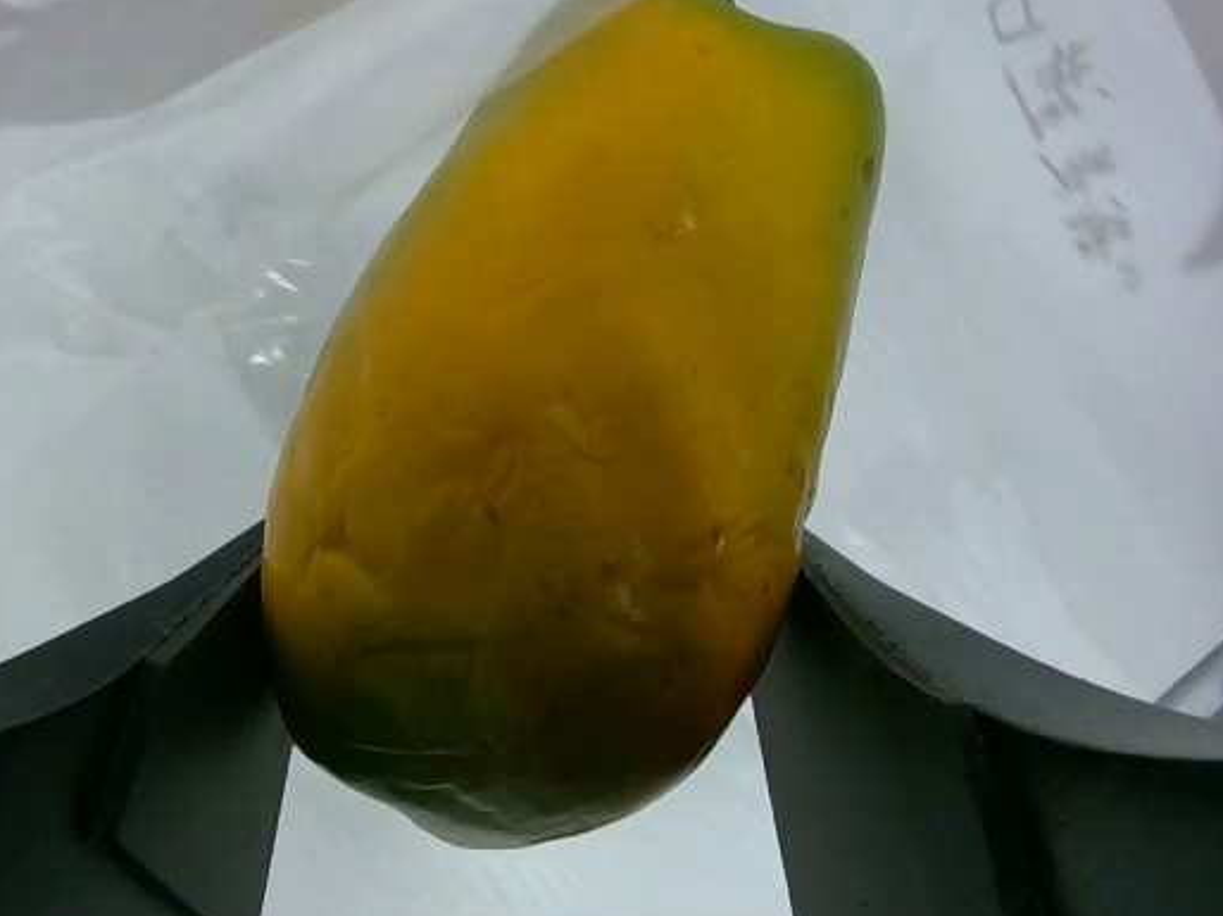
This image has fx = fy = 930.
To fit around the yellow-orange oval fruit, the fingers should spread 6 centimetres.
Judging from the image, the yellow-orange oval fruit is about 10 centimetres long.
